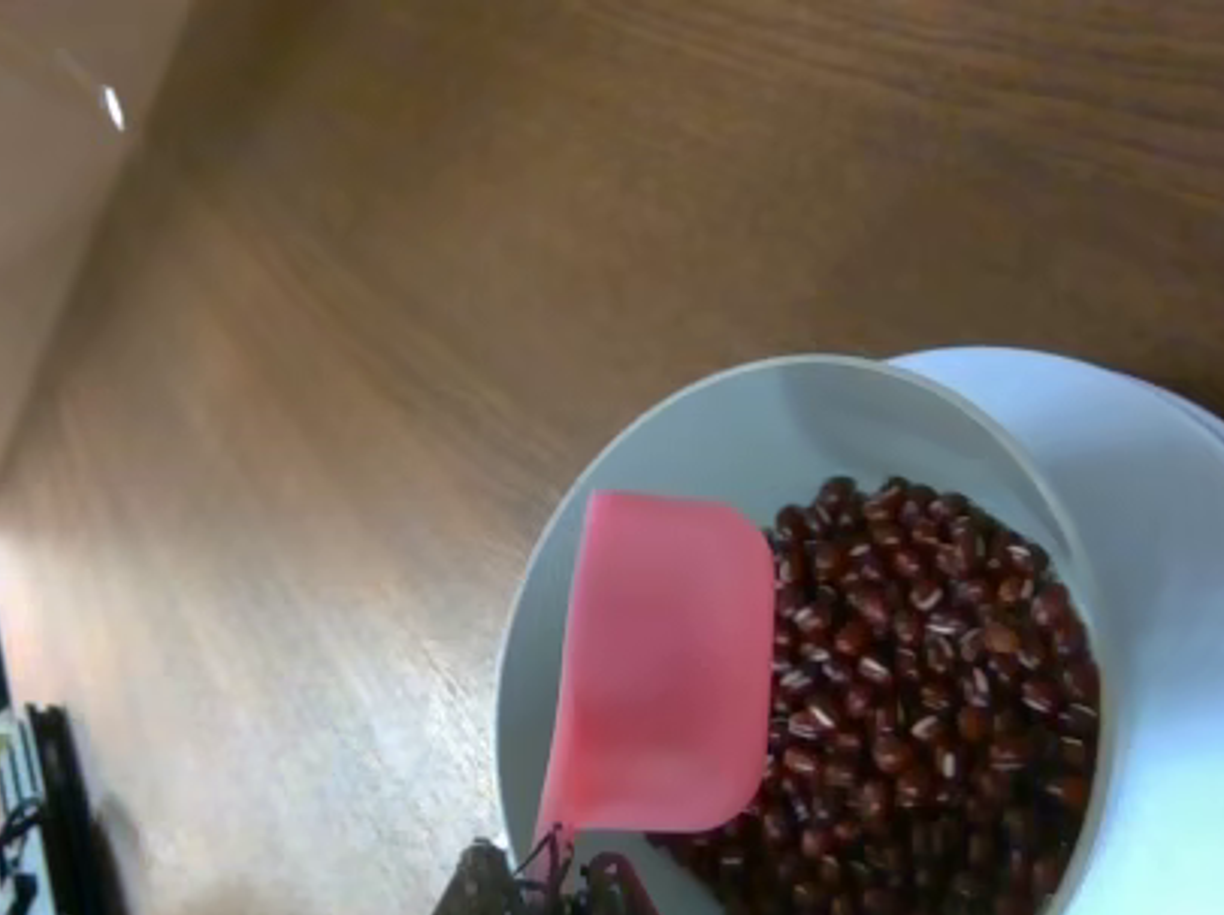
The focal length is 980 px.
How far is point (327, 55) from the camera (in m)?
0.572
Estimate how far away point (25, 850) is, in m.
0.540
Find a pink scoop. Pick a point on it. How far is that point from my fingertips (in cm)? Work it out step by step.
Where the fingertips would meet: pixel (563, 902), depth ≈ 9.5 cm
Pink scoop: pixel (657, 753), depth ≈ 10.2 cm
Forward = object depth − fingertip depth = 10.2 − 9.5 = 0.7 cm
Right of the fingertips ≈ 1.0 cm
Down from the fingertips ≈ -1.3 cm
Straight-line distance = √(forward² + right² + down²) = √(0.7² + 1.0² + (-1.3)²) = 1.8 cm
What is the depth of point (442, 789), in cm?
34.6
